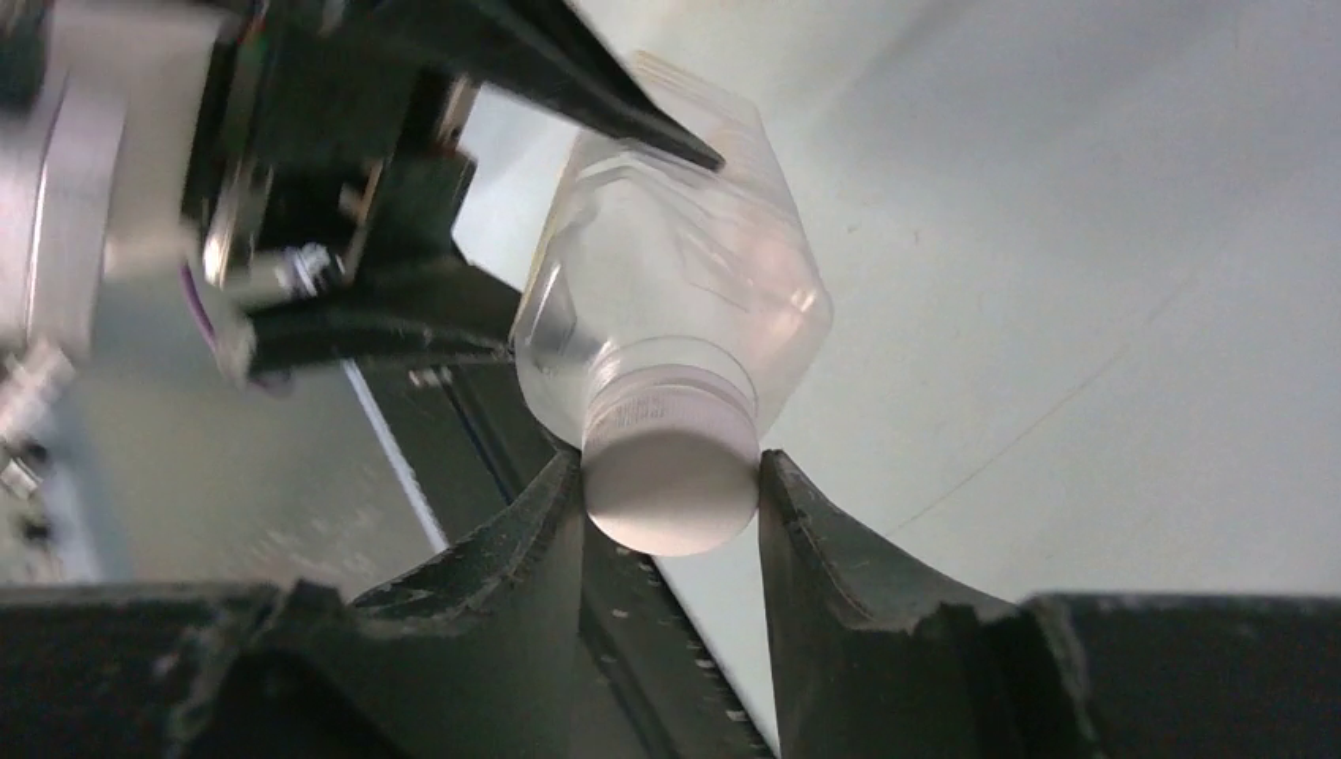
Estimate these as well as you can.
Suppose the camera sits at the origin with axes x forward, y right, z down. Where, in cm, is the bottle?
17.2, 0.0, -1.8
